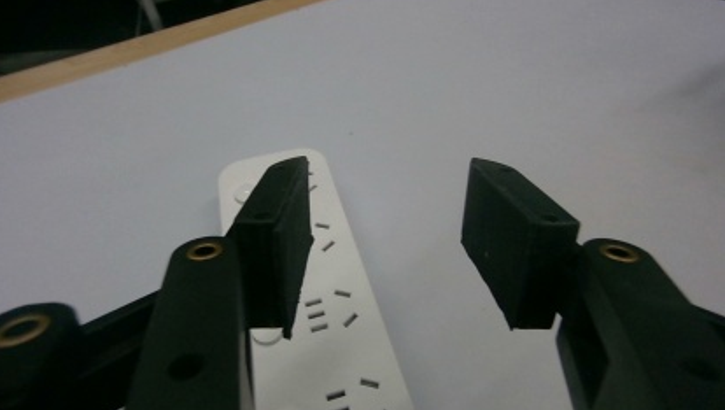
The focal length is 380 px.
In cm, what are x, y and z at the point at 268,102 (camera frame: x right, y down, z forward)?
(-8.4, -9.2, 34.0)

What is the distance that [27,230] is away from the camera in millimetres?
249

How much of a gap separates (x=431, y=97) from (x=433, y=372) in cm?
23.7

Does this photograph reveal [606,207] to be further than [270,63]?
No

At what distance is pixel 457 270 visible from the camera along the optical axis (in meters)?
0.223

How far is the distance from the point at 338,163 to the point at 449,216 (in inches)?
3.59

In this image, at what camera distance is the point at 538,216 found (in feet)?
0.258

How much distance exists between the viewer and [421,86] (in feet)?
1.154

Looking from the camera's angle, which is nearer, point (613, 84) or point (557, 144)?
point (557, 144)

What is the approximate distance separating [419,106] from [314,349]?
0.769 ft

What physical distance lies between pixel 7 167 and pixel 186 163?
13.9 cm

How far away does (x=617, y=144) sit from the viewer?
0.962 feet

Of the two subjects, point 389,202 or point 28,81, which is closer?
point 389,202

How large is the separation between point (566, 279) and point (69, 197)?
31.5 cm

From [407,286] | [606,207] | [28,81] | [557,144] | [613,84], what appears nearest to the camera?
[407,286]

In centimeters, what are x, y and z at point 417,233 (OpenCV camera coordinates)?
(3.5, 1.8, 24.1)

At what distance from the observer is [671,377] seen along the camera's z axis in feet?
0.162

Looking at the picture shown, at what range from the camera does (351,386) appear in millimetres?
155

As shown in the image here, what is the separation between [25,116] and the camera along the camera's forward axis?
1.089ft

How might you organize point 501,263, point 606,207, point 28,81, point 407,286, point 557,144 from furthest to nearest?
point 28,81 > point 557,144 > point 606,207 > point 407,286 > point 501,263

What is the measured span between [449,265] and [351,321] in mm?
79

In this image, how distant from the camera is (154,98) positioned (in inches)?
13.65

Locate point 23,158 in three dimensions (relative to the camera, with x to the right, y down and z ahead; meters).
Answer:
(-0.267, -0.037, 0.296)
